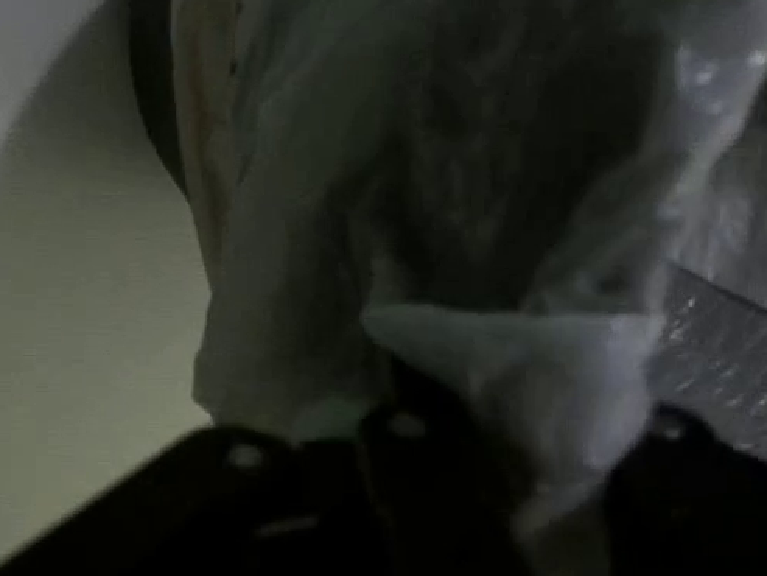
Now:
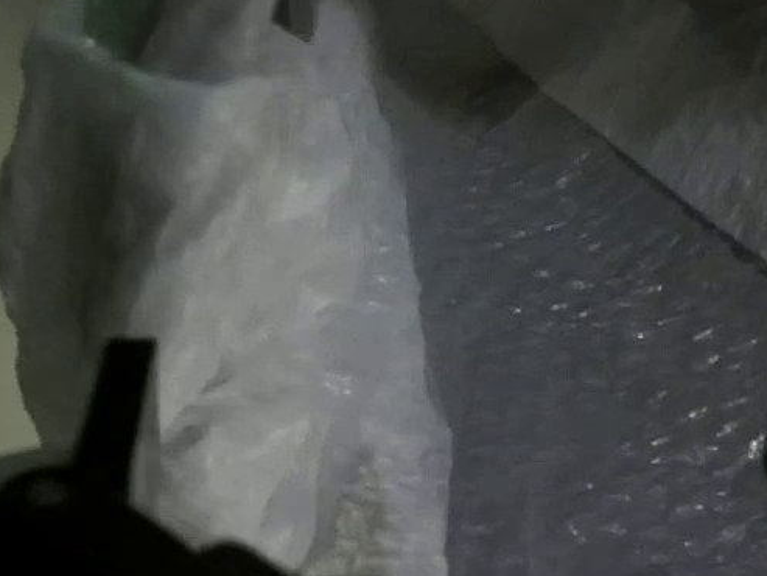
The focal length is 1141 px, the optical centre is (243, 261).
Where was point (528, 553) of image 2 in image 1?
out of view
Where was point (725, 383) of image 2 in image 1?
out of view
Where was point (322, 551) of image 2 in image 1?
out of view
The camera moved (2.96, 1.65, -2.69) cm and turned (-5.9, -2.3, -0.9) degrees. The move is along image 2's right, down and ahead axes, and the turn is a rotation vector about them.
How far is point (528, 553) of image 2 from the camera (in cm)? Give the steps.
In image 1: out of view, so can't triangulate
Depth: about 30.0 cm
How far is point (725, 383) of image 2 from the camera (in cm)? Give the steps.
In image 1: out of view, so can't triangulate
Depth: about 33.6 cm
